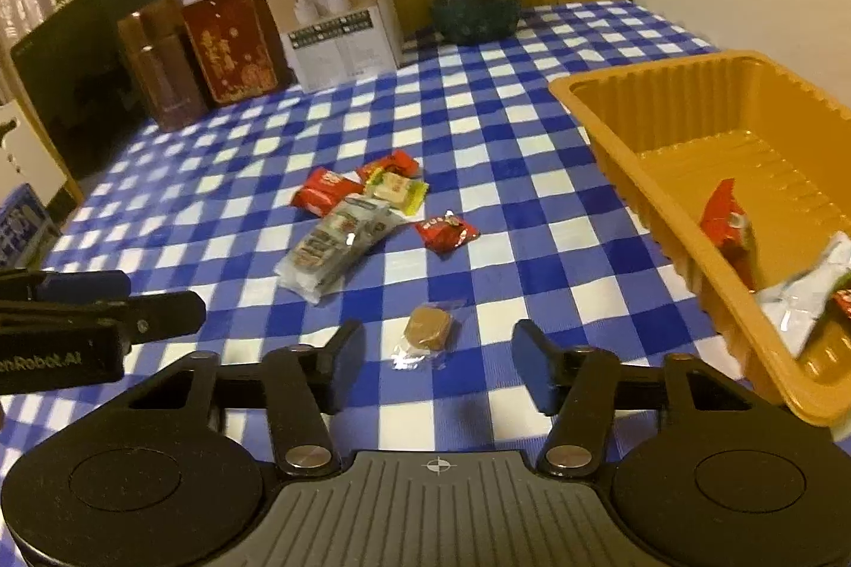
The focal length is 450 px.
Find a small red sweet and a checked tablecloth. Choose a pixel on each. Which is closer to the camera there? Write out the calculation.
Small red sweet: pixel (446, 232), depth ≈ 28.3 cm
Checked tablecloth: pixel (499, 144), depth ≈ 37.2 cm
Depths: 28.3 < 37.2
Closer: small red sweet
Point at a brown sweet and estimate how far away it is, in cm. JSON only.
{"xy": [429, 326], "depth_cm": 23.1}
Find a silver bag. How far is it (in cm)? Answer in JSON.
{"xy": [807, 304], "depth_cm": 16.1}
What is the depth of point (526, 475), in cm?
5.4
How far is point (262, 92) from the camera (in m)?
0.587
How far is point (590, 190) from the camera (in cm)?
30.4
